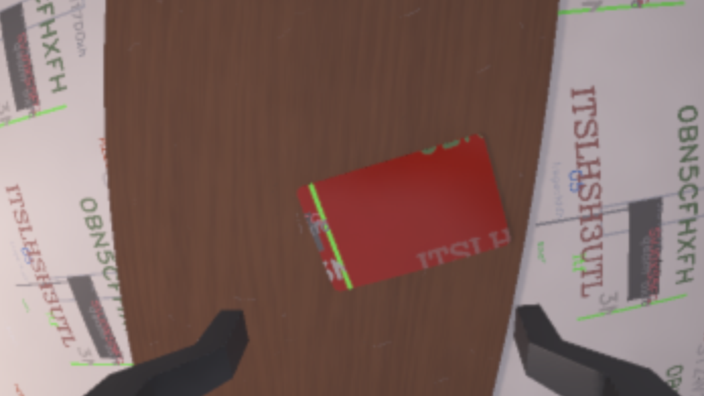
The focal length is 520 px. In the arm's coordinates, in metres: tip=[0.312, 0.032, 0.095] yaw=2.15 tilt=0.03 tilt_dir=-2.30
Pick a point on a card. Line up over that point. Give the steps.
Card: at (406, 214)
Going straight down, the gripper lands at: (388, 224)
Offset right in the picture ≈ 0.008 m
Offset up in the picture ≈ 0.005 m
Picture right, in the arm's axes = (cos(yaw), sin(yaw)) = (cos(2.15), sin(2.15)) = (-0.547, 0.837)
Picture up, in the arm's axes = (-sin(yaw), cos(yaw)) = (-0.837, -0.547)
Move = offset right × picture right + offset up × picture up = 0.008 × (-0.547, 0.837) + 0.005 × (-0.837, -0.547) = (-0.009, 0.004) m
Goal = tip + move = (0.312, 0.032) + (-0.009, 0.004) = (0.303, 0.036) m
Length of the move = √((-0.009)² + 0.004²) = 0.010 m
Lined up before moving (within 0.02 m)? 0.010 < 0.02, so yes
